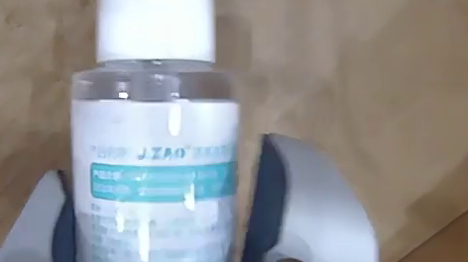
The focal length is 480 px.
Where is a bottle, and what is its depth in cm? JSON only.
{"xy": [157, 111], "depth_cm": 10.0}
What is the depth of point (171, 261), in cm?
10.5
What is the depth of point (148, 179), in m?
0.104
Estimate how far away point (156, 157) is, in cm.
10.3
